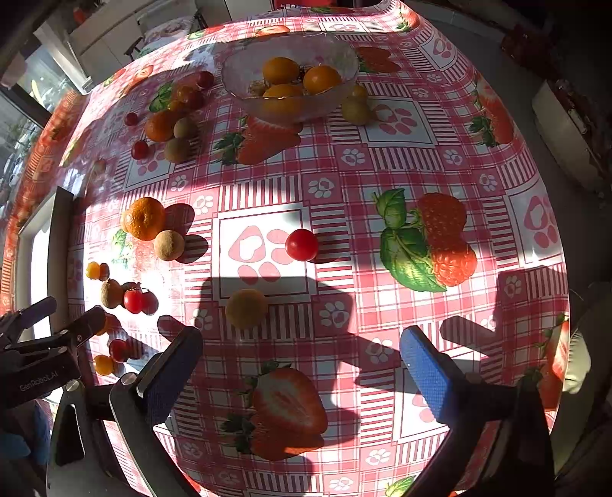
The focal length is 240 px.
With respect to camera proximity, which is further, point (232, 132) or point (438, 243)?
point (232, 132)

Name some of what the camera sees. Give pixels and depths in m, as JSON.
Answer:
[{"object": "tablecloth", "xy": [382, 160], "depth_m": 0.174}, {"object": "bowl", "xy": [245, 76], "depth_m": 0.185}]

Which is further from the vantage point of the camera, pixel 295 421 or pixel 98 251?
pixel 98 251

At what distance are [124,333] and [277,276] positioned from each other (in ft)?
0.52

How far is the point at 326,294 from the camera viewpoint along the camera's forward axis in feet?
0.52

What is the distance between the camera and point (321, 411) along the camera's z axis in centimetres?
14.1

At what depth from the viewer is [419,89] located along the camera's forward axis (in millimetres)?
186

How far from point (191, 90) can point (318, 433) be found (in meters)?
0.36

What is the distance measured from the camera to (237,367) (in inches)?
6.06

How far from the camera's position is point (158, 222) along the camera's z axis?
16.5cm

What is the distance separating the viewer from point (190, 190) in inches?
7.34

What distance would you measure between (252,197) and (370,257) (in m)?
0.10

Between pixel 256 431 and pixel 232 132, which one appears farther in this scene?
pixel 232 132

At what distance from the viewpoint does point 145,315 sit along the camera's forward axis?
16.8 cm

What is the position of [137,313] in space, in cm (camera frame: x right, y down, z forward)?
(-13.7, 4.4, 16.0)

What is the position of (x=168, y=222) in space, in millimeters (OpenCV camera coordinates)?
(-115, -34, 182)

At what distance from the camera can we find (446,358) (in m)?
0.07

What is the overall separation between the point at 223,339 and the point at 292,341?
50 millimetres
